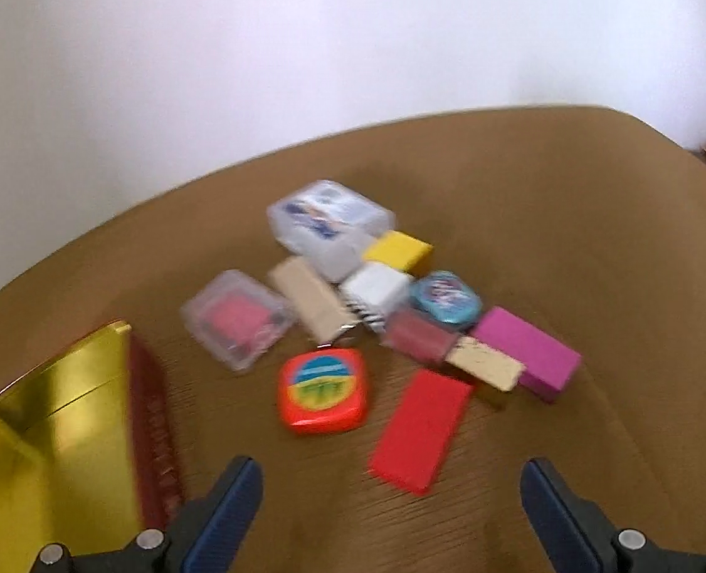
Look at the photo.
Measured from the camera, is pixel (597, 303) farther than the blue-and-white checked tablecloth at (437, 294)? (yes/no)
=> Not in the image
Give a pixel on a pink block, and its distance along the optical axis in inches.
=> (529, 352), 7.8 inches
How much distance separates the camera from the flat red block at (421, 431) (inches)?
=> 6.9 inches
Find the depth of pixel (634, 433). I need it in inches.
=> 6.2 inches
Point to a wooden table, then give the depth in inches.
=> (648, 295), 8.2 inches
